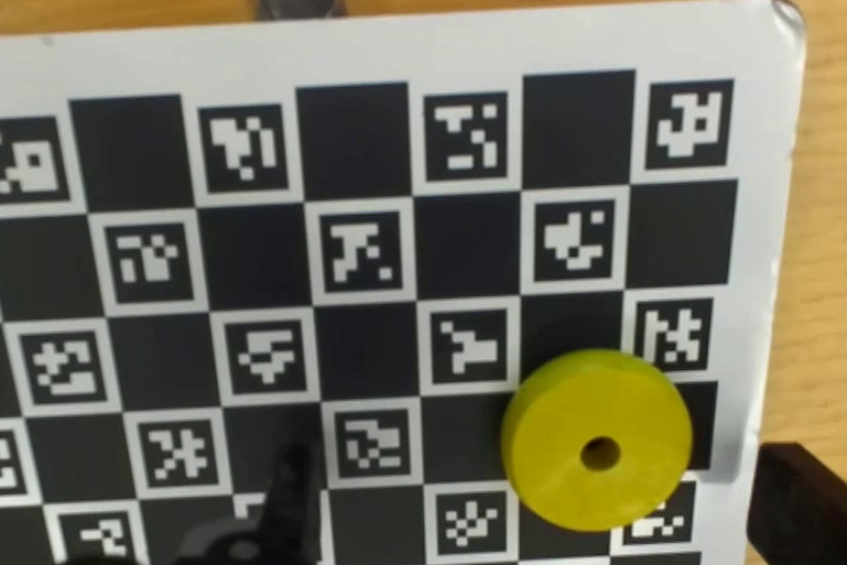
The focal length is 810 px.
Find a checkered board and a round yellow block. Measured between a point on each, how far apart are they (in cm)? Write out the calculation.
Checkered board: at (10, 62), depth ~ 14.0 cm
Round yellow block: at (576, 403), depth ~ 15.3 cm
Difference across the image ~ 11.7 cm
Depth difference = 15.3 - 14.0 = 1.3 cm
Straight-line distance = sqrt(difference across the image**2 + depth difference**2) = sqrt(11.7**2 + 1.3**2) = 11.8 cm
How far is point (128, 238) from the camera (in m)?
0.150
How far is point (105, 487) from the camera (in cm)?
16.8
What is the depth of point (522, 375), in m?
0.161
